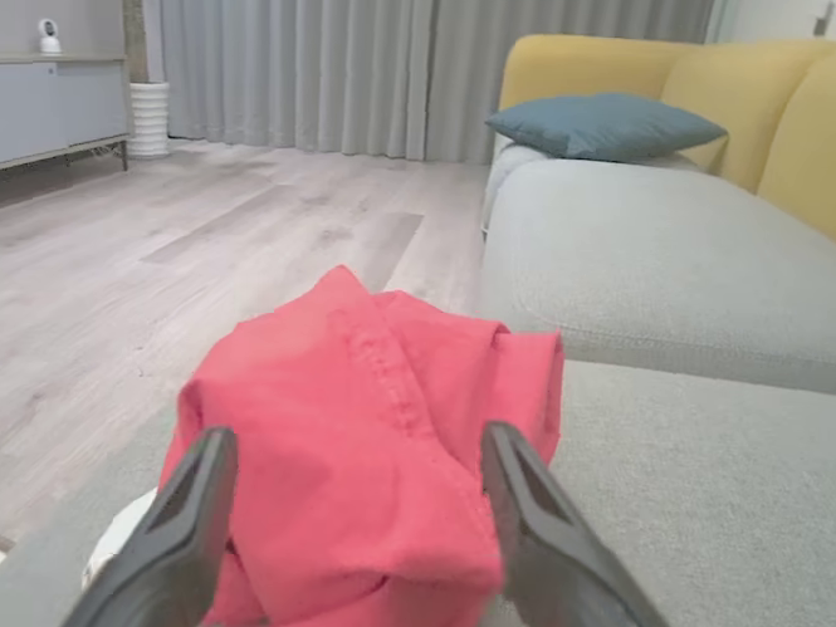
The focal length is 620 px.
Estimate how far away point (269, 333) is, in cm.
24.6
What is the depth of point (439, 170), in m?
3.324
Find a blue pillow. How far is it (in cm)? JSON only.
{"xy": [609, 126], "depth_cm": 157.1}
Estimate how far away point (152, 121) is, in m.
3.116
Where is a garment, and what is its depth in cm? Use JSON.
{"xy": [357, 383], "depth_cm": 23.7}
